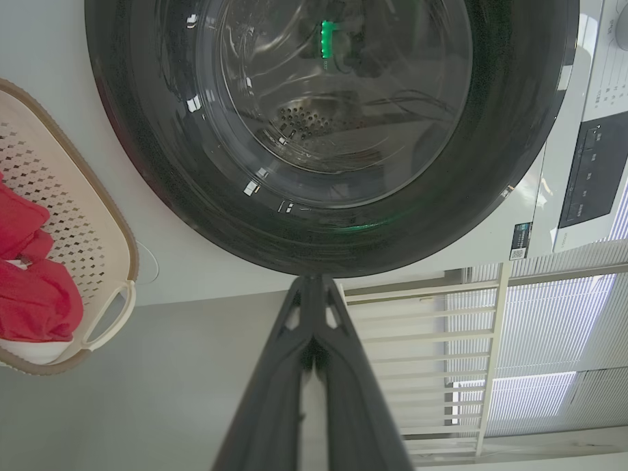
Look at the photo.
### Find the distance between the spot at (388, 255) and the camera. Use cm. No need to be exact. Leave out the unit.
45

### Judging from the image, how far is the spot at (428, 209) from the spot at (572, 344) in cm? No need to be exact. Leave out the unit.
235

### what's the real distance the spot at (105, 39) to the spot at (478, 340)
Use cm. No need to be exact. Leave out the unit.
218

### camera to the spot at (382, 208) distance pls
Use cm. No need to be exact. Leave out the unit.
43

